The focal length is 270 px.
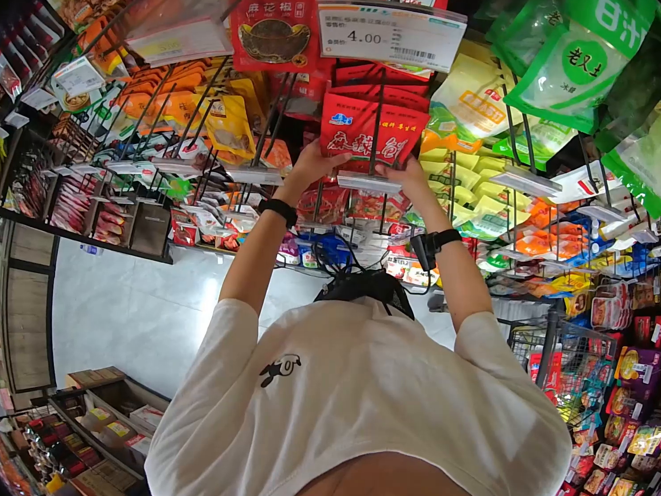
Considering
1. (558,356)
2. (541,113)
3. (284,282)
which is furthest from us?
(284,282)

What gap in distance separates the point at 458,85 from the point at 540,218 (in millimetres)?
541

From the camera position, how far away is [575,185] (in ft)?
1.307

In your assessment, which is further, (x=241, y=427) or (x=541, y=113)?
(x=541, y=113)

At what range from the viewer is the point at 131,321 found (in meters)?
1.332

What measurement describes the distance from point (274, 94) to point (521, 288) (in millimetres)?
1413

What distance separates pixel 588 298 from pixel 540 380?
3.983 ft

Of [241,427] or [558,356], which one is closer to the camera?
[241,427]

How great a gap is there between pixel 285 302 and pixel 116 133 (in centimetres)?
109.6

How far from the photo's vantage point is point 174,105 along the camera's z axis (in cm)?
49.9

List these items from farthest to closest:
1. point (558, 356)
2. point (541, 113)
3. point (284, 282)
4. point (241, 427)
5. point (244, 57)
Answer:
point (284, 282) → point (558, 356) → point (244, 57) → point (541, 113) → point (241, 427)

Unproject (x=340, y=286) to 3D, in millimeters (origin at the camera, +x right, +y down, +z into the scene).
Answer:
(21, 78, 560)

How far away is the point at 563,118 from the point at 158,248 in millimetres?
1714

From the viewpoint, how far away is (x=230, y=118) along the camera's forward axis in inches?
17.73

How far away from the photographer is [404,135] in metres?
0.449

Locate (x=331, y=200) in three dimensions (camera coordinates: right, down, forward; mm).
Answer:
(2, -126, 725)

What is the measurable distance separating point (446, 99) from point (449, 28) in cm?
32.4

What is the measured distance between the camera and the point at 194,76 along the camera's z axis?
0.454 meters

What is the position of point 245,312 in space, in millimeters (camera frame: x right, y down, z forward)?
(-109, 83, 333)

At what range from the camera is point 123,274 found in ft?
4.732

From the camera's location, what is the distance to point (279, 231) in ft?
1.356

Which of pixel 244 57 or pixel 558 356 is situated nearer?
pixel 244 57

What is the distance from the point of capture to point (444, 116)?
16.28 inches
